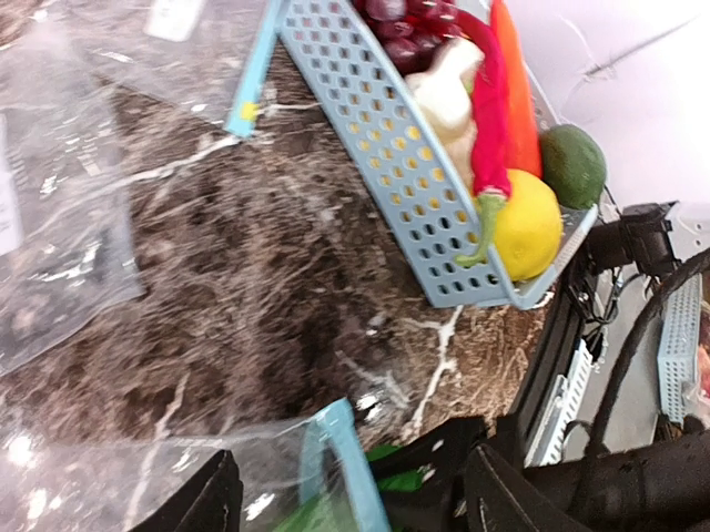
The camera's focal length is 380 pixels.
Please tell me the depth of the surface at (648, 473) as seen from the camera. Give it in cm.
11.3cm
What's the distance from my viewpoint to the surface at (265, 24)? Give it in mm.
264mm
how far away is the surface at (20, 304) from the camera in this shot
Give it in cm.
15.2cm
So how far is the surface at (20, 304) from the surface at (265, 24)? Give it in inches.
10.6in
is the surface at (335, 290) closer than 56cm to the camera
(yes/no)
yes
